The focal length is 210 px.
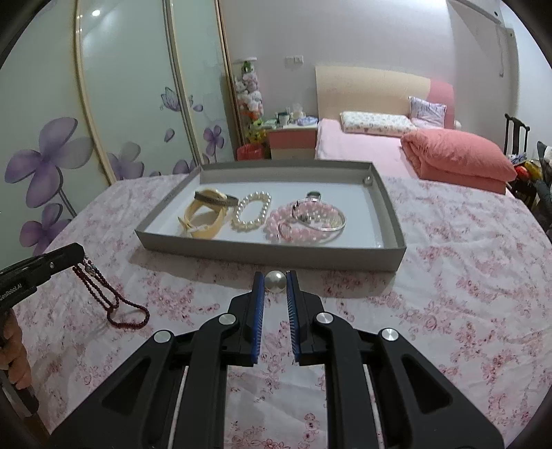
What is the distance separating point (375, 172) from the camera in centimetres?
30.2

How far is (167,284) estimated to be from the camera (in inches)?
8.39

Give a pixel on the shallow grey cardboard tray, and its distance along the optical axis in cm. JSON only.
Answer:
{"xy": [269, 250], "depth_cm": 20.1}

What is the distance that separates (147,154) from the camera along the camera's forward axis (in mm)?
1063

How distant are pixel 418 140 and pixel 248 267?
119.7cm

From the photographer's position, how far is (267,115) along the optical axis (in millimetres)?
2036

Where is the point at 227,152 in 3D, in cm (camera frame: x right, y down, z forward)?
(-48.8, -71.5, 201.6)

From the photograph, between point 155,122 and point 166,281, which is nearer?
point 166,281

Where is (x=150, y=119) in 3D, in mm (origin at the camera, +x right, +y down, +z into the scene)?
(-769, -645, 1030)

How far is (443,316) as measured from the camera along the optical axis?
0.138 m

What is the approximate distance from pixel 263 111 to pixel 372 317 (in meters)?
2.255

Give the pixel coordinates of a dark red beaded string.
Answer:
[104, 294]

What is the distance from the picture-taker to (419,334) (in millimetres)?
134

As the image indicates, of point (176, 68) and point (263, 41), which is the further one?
point (263, 41)

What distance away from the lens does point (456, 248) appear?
19.5 cm

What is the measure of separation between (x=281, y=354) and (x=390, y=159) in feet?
4.230

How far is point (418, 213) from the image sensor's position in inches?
10.15

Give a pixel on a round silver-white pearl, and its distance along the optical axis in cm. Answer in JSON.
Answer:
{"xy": [275, 282], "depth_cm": 12.0}

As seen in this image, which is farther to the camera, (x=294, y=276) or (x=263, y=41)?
(x=263, y=41)

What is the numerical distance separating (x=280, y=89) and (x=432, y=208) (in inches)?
81.36
